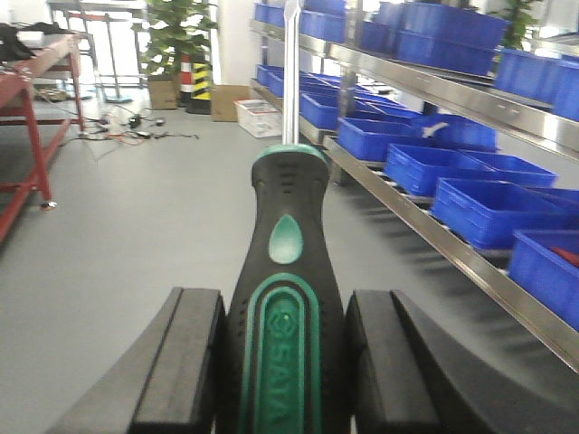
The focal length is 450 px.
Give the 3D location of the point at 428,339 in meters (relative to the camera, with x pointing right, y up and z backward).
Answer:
(0.027, -0.026, -0.086)

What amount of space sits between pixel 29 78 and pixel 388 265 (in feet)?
6.55

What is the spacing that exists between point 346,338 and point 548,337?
146.9cm

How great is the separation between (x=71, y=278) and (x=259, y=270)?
209.8cm

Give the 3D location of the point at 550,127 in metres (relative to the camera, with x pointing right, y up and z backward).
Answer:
(0.693, 0.196, -1.193)

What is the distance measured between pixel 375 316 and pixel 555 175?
2.58m

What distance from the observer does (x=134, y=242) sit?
223.8 centimetres

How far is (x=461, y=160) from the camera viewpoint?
7.688 feet

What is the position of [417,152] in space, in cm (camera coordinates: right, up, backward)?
(66.9, 25.8, -232.3)

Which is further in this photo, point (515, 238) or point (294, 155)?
point (515, 238)

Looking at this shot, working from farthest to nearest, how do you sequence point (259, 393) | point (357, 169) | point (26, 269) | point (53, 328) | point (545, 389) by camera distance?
1. point (357, 169)
2. point (26, 269)
3. point (53, 328)
4. point (545, 389)
5. point (259, 393)

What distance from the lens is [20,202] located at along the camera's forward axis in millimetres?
2319

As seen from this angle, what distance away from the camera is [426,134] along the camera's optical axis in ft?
8.30

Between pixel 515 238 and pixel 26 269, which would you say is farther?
pixel 26 269

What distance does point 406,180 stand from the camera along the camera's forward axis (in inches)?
83.10

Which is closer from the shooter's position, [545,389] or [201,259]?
[545,389]

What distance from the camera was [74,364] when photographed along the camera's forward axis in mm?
1535

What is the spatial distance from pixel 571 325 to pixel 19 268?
212.0 cm

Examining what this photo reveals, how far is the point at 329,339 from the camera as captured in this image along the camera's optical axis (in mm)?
97

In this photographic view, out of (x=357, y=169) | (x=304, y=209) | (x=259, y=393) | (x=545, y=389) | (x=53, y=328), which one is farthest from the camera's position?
(x=357, y=169)

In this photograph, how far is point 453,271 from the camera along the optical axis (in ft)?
7.05

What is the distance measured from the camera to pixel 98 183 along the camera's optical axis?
2.87 meters

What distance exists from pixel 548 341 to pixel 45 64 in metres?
2.78
